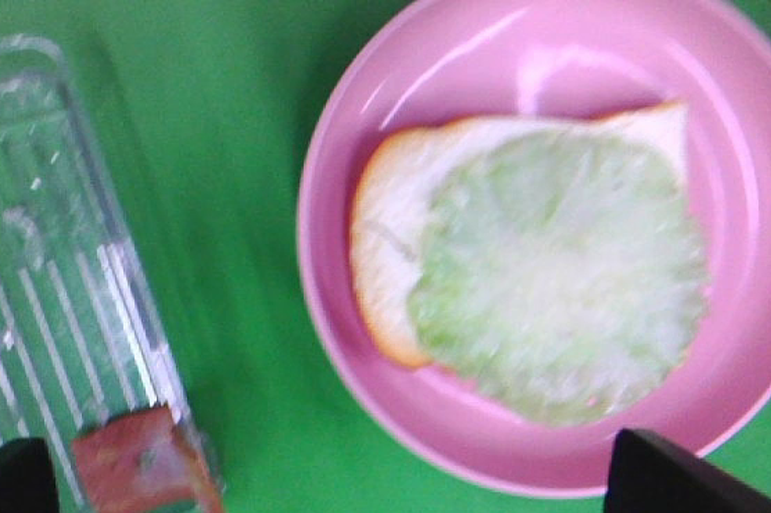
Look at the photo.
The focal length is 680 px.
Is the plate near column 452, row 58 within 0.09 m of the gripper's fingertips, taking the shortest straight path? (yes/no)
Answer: no
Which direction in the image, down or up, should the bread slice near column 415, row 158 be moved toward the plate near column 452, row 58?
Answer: up
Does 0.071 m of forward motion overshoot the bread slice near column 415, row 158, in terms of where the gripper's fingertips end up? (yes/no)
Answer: no
